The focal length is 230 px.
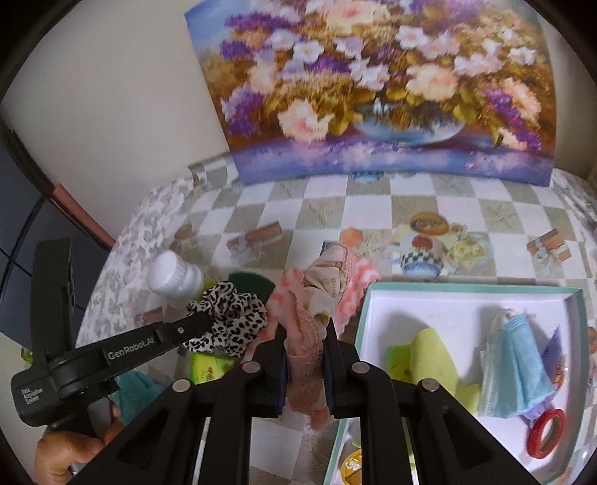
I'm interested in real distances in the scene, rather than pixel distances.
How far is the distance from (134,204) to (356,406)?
1.04 metres

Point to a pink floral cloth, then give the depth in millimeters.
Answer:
(324,275), 121 millimeters

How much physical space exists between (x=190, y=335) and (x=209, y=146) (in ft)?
1.55

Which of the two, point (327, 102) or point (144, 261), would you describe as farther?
point (144, 261)

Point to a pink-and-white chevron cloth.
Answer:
(355, 284)

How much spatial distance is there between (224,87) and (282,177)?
7.86 inches

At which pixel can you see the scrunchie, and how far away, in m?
[231,316], 0.196 m

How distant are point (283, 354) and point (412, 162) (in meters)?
0.33

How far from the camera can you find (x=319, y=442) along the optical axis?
0.573ft

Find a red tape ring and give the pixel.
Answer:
(544, 432)

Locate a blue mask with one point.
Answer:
(518, 358)

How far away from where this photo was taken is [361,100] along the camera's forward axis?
0.26 m

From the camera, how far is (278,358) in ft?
0.29

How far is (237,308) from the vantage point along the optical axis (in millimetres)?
197

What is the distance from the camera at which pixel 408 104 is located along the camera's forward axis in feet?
0.78

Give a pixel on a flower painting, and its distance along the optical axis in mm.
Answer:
(372,93), 244 mm

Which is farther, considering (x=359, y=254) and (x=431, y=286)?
(x=359, y=254)

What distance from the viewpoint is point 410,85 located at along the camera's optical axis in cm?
21.6

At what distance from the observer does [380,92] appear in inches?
9.39

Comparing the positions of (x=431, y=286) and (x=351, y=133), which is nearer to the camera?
(x=431, y=286)

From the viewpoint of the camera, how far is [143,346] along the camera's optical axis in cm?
9.7

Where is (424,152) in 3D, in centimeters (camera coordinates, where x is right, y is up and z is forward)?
(18.2, 16.4, 27.8)

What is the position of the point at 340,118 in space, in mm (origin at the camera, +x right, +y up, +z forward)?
(56, 212, 285)
